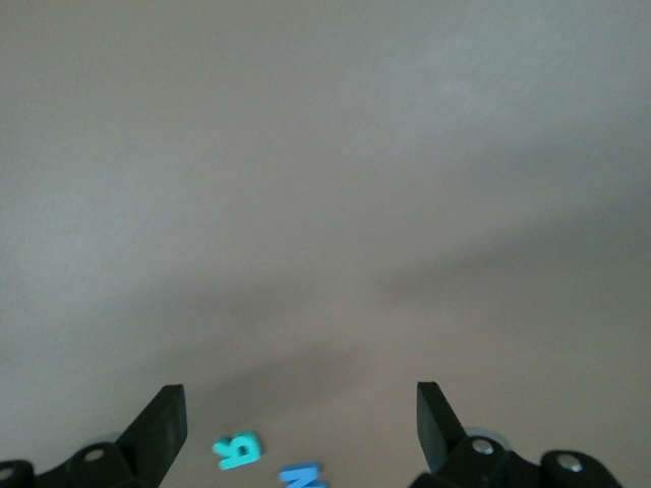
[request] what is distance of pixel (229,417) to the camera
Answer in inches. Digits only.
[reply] 13.2
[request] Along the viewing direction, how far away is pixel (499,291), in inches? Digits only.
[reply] 12.6
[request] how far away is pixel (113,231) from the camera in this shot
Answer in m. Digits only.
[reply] 0.314
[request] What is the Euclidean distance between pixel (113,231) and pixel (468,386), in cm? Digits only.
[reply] 31.9
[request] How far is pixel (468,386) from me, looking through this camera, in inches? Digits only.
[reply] 13.0
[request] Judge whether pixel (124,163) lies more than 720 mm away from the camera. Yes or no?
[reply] No
